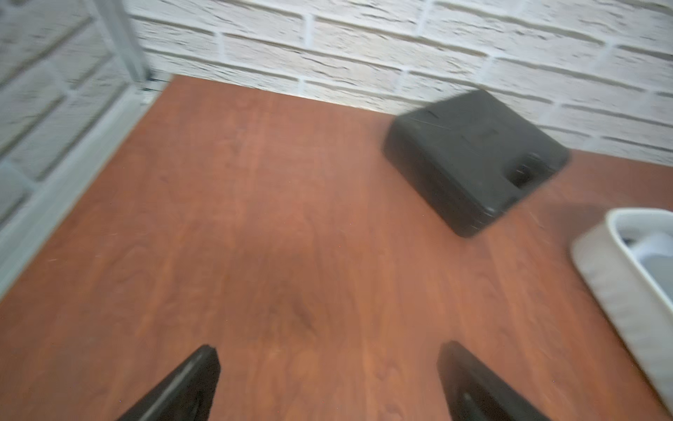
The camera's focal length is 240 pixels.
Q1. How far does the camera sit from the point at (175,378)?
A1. 7.3 cm

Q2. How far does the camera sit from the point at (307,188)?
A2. 33.4 cm

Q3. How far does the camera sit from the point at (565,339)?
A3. 27.6 cm

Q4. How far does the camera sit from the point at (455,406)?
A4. 8.4 cm

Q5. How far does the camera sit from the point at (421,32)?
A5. 38.6 cm

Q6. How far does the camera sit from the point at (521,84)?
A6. 44.2 cm

